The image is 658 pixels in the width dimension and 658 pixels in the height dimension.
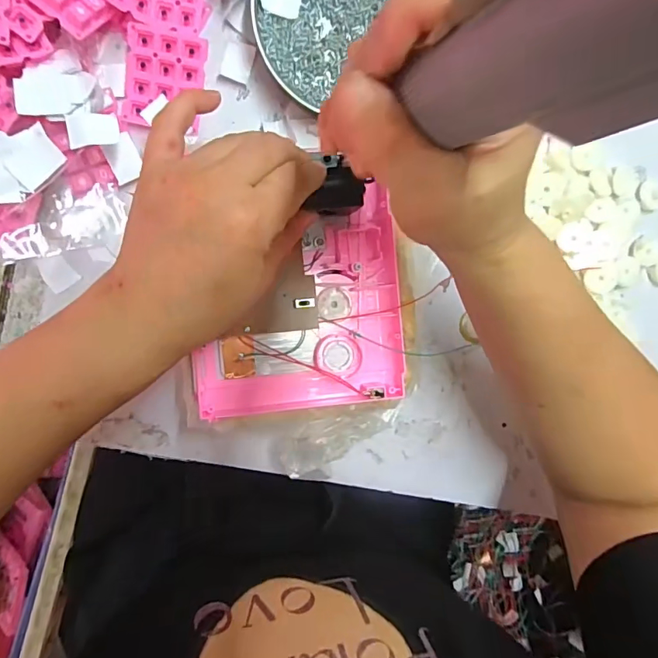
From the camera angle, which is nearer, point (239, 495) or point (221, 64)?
point (221, 64)

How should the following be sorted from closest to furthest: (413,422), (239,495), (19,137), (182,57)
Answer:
(19,137) < (182,57) < (413,422) < (239,495)

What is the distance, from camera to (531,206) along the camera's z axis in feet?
1.179

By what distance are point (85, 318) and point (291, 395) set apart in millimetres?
142

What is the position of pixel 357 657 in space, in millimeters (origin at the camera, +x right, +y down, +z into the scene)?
(12, 153, 229)

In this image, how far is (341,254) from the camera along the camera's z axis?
1.005 feet

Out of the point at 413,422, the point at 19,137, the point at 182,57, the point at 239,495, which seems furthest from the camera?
the point at 239,495

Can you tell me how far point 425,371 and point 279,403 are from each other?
0.396 ft

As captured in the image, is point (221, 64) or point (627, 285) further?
point (627, 285)

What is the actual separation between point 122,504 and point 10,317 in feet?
0.660

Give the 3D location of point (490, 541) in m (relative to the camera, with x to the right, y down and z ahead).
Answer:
(0.226, 0.302, 0.706)

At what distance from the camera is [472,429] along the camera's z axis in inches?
14.87

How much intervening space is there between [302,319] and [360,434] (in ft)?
0.348

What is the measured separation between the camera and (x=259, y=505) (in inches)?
16.34

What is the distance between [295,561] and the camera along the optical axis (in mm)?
417

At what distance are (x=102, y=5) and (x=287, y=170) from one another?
6.64 inches

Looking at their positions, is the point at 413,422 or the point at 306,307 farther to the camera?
the point at 413,422

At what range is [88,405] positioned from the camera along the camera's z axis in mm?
212

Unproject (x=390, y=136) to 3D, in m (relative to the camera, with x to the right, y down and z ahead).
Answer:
(0.020, -0.063, 0.150)

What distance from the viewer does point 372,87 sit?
0.493ft

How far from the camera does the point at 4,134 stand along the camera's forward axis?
0.798 ft

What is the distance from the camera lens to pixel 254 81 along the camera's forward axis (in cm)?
31.0
